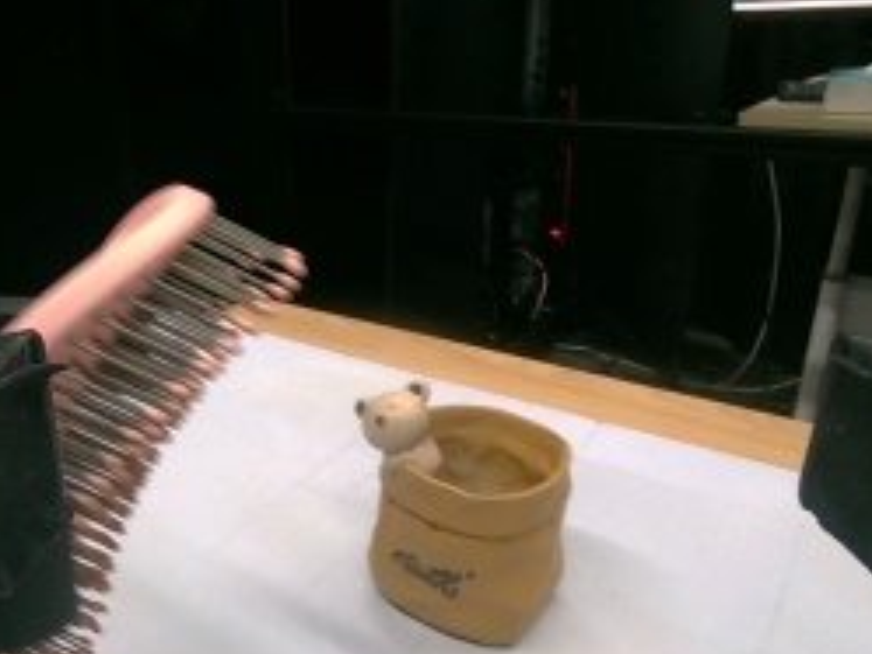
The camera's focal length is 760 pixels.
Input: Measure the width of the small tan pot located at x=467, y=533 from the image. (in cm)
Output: Somewhere near 7.4 cm.
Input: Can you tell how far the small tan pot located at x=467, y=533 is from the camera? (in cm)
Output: The depth is 29.4 cm.
